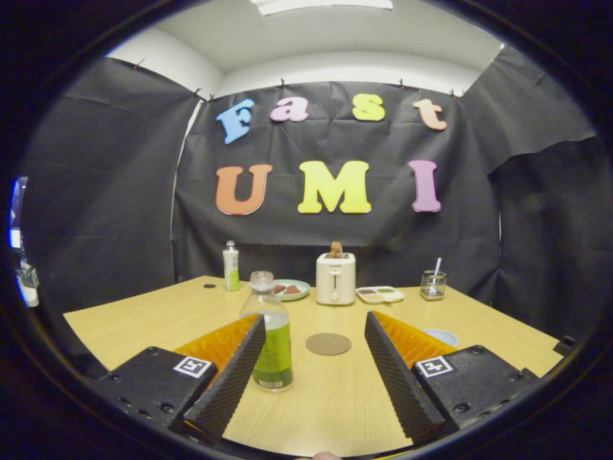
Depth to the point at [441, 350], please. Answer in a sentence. Relative to the camera, the point at [441, 350] sits at a depth of 7.2 cm.
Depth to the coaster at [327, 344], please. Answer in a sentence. Relative to the camera, the coaster at [327, 344] sits at a depth of 34.8 cm.
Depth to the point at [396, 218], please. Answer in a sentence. Relative to the camera, the point at [396, 218] sits at a depth of 88.2 cm.
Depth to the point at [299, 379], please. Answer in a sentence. Relative to the camera, the point at [299, 379] sits at a depth of 22.9 cm.
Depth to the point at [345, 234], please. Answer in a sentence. Relative to the camera, the point at [345, 234] sits at a depth of 92.2 cm.
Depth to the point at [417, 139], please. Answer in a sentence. Relative to the camera, the point at [417, 139] sits at a depth of 86.6 cm.
